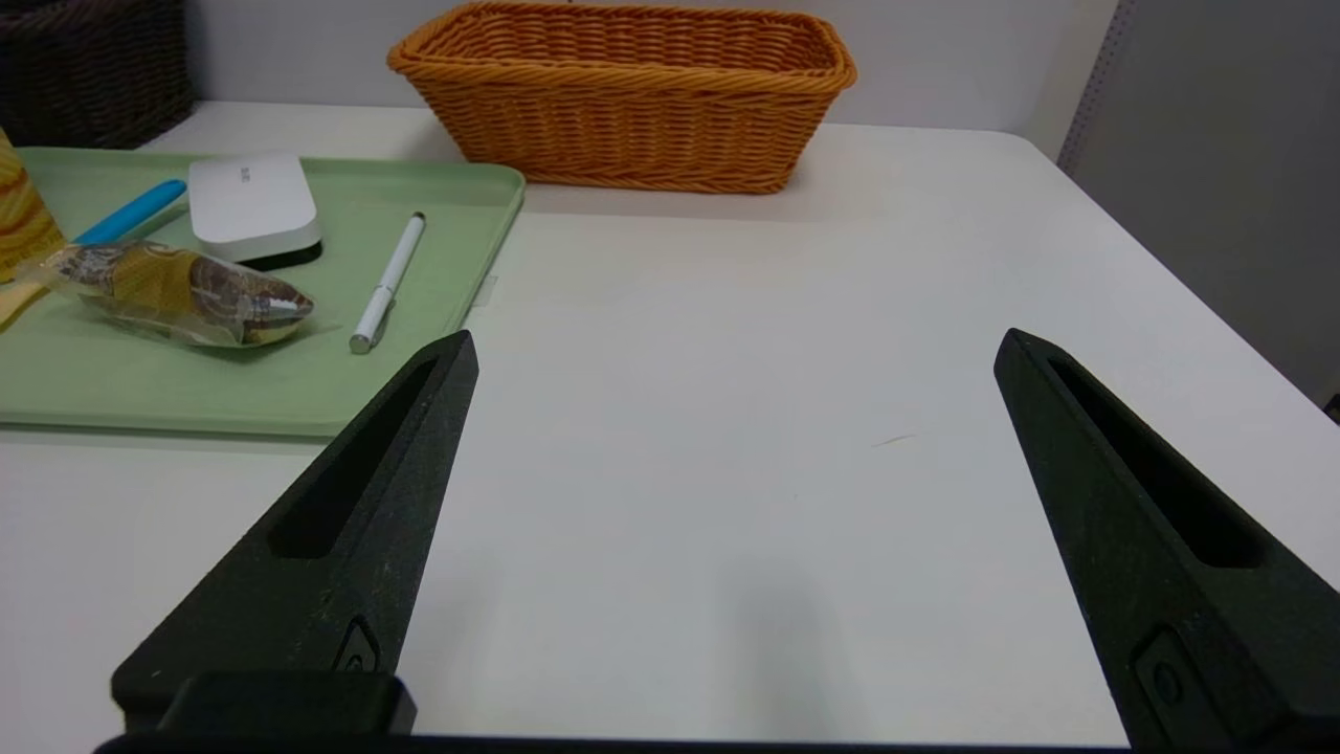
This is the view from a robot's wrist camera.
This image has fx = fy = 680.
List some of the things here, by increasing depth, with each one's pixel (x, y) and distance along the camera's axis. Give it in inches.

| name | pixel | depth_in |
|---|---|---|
| plastic wrapped snack | [185, 295] | 11.8 |
| green tray | [62, 363] | 12.0 |
| white rectangular device | [258, 211] | 14.5 |
| blue handled utensil | [110, 229] | 14.7 |
| orange wicker basket | [696, 100] | 16.0 |
| dark brown wicker basket | [86, 73] | 17.9 |

